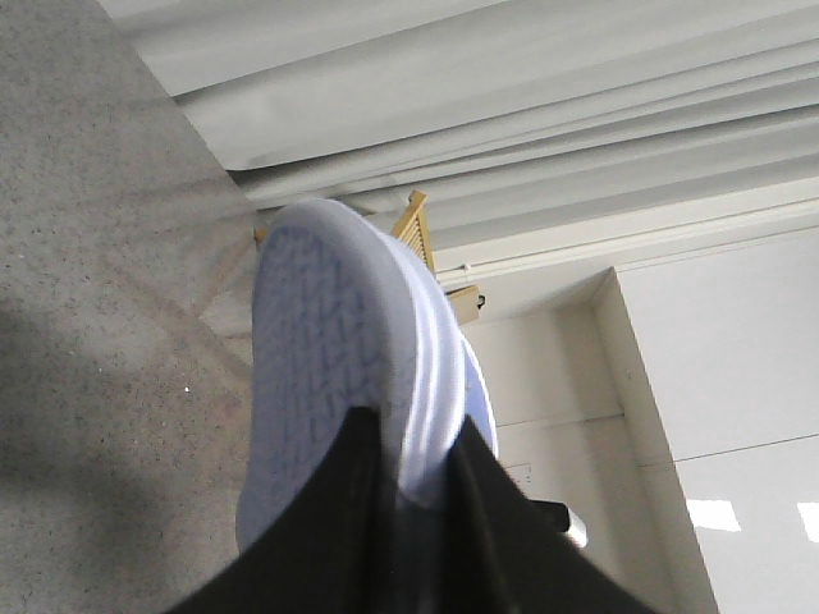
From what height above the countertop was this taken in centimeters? 26.1
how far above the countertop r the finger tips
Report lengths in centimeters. 25.0
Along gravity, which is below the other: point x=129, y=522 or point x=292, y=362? point x=129, y=522
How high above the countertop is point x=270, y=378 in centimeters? 21.5
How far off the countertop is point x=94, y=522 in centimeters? 0.0
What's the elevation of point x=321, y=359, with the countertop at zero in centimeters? 23.4
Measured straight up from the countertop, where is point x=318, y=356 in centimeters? 23.3
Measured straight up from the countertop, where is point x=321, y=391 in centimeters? 23.2
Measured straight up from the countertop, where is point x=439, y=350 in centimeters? 26.0
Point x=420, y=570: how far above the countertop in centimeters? 25.1
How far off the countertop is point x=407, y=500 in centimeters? 25.1
